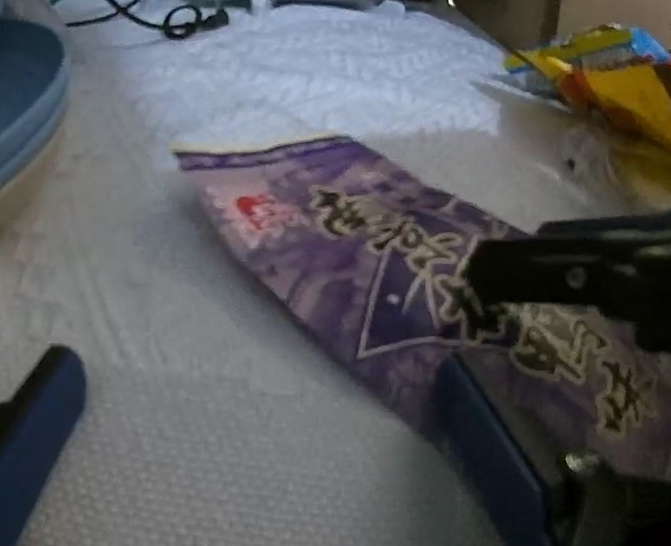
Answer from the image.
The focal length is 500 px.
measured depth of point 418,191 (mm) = 188
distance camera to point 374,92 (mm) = 275
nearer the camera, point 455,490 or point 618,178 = point 455,490
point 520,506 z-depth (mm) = 78
